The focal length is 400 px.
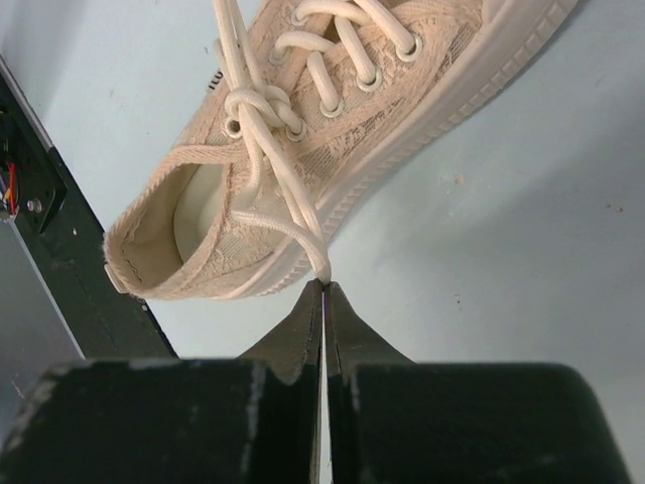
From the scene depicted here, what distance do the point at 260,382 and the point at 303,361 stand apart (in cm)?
4.2

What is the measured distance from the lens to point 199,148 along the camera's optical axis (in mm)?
155

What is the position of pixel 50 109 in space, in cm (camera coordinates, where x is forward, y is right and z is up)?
(34.2, -24.3, 11.8)

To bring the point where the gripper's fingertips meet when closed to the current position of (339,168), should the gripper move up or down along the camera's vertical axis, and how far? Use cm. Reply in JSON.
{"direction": "up", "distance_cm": 4.5}

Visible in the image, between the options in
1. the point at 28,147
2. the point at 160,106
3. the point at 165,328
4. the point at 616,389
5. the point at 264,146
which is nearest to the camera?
the point at 264,146

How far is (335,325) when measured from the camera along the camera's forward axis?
0.099 meters

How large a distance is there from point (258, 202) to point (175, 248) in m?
0.086

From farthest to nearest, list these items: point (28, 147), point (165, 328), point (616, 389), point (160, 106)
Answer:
point (28, 147), point (165, 328), point (160, 106), point (616, 389)

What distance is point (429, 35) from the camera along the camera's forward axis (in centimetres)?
12.7

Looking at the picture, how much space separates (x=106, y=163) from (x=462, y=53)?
0.290 m

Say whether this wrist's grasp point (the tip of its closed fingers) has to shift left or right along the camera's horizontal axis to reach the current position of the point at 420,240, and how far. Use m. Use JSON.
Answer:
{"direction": "right", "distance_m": 0.047}

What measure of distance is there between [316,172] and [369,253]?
0.236 ft

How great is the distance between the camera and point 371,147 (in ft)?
0.484

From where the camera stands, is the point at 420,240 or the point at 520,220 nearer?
the point at 520,220

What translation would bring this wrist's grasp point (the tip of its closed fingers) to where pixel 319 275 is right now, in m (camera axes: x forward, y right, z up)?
(-0.008, -0.001, 0.005)

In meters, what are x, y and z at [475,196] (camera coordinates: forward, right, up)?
(0.176, 0.066, 0.021)

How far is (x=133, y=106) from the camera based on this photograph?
286 millimetres

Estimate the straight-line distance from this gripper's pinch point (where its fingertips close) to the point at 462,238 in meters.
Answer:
0.074

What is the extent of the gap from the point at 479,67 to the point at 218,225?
113mm

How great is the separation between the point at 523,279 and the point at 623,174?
5.5 centimetres

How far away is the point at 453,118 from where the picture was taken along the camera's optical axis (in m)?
0.158

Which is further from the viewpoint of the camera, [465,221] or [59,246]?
[59,246]

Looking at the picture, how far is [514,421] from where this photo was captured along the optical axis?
0.031 m

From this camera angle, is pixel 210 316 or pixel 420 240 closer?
pixel 420 240

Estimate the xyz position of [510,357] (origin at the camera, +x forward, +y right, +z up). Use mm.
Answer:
(180, 85, -52)

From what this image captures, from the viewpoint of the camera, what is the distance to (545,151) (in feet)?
0.520

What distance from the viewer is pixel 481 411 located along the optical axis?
32 mm
